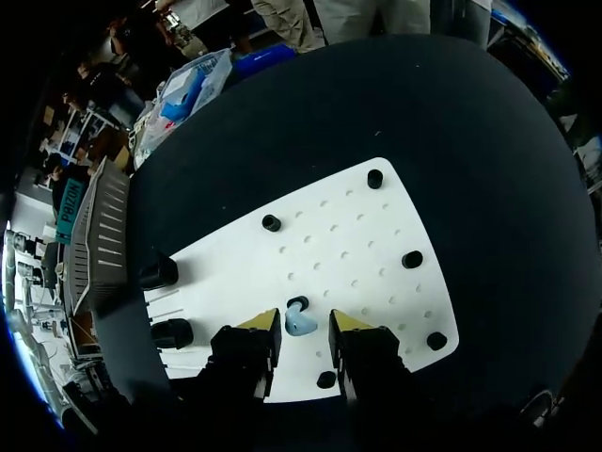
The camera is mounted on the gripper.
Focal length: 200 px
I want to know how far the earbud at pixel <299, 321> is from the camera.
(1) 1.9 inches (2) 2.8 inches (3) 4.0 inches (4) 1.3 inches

(3)

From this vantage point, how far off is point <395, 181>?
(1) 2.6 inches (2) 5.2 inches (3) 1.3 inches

(2)

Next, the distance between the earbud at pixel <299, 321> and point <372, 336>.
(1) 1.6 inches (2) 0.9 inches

(1)

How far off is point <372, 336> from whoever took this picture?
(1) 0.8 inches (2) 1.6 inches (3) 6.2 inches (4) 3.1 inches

(4)

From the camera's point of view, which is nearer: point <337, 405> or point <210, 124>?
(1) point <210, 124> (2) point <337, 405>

(2)

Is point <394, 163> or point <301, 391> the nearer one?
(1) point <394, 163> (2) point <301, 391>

(2)

